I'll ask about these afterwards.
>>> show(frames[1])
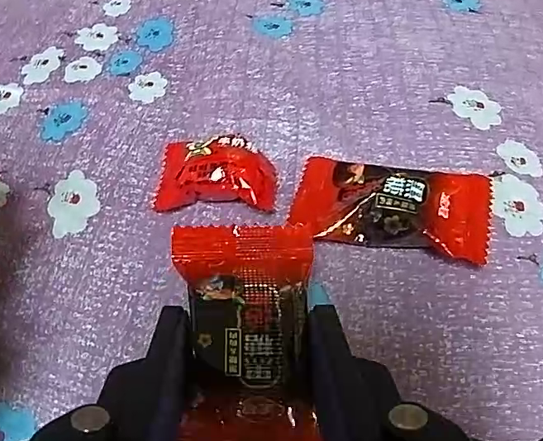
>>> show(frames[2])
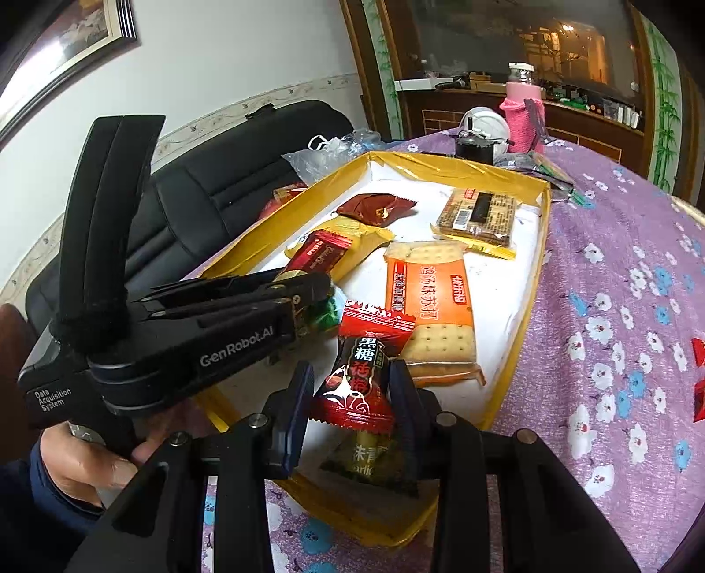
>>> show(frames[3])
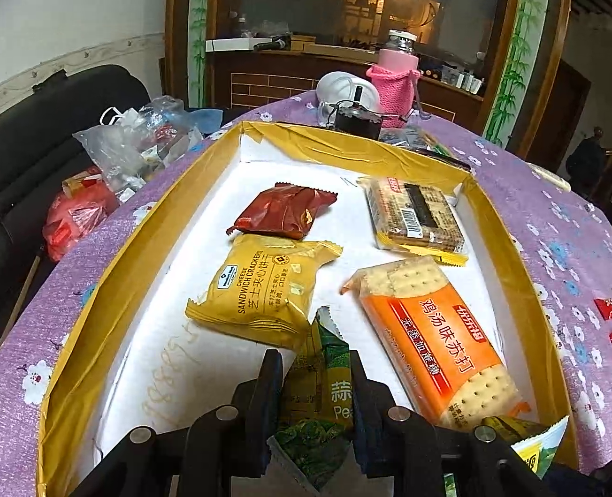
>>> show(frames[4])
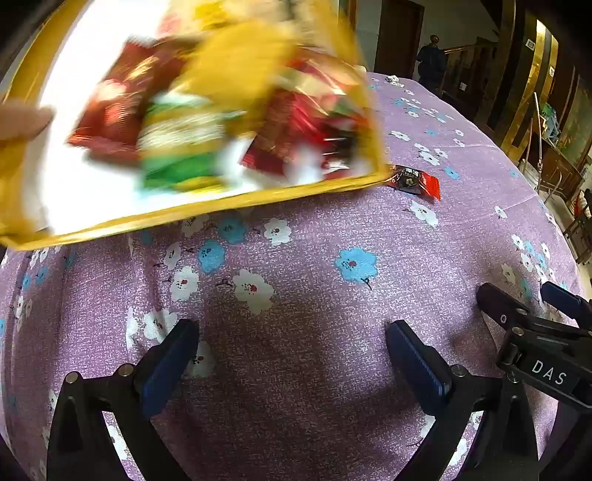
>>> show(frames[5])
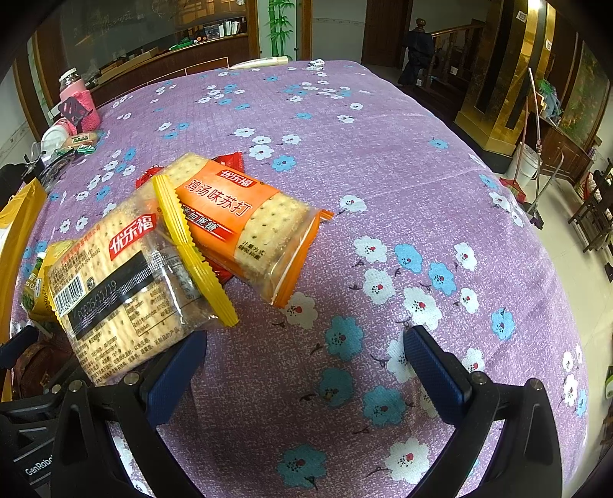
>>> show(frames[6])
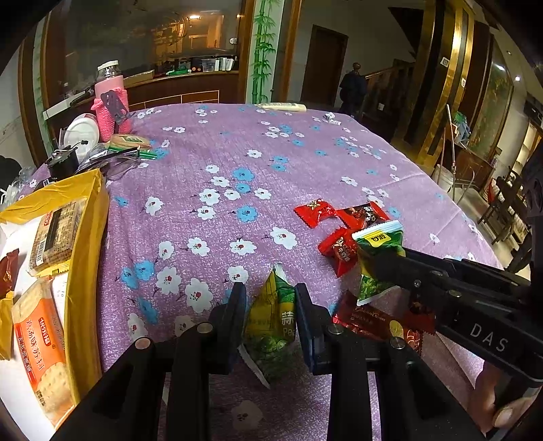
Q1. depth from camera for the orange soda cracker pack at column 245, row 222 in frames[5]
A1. 4.7 in

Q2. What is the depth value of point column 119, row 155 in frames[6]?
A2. 8.9 in

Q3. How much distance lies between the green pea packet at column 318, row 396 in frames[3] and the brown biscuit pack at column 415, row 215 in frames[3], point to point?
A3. 6.2 in

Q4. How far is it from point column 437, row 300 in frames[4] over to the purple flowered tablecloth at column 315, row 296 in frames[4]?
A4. 3.0 in

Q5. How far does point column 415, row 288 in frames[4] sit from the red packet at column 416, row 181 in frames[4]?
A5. 3.8 in

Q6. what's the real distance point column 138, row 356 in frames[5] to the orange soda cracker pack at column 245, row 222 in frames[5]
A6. 3.3 in

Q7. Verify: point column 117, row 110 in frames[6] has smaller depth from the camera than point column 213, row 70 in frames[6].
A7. yes

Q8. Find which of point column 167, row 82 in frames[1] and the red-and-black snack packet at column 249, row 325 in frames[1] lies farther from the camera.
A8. point column 167, row 82 in frames[1]

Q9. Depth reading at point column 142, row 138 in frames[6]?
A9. 11.5 in

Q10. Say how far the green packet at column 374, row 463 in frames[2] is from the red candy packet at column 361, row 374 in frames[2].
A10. 1.6 in

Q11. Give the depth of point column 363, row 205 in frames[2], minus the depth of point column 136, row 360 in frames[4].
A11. 5.9 in

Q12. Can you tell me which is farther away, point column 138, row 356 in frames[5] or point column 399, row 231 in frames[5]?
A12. point column 399, row 231 in frames[5]

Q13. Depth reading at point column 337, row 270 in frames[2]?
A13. 7.7 in

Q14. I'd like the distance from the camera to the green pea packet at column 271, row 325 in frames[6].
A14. 3.7 in

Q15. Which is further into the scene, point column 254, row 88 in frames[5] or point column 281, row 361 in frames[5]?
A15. point column 254, row 88 in frames[5]

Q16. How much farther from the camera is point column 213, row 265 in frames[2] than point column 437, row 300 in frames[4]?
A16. 3.8 in

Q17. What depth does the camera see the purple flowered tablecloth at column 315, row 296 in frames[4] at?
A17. 4.7 in

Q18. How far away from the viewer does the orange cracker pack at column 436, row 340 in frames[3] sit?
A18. 5.0 in

